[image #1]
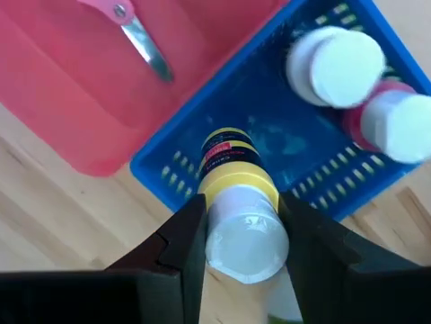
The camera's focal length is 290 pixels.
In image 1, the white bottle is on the right.
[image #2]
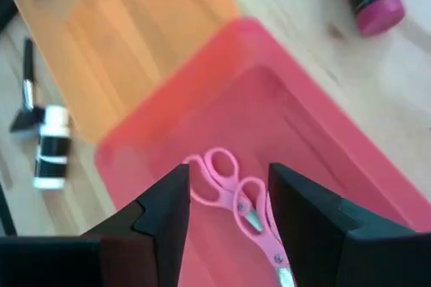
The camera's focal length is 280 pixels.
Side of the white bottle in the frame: left.
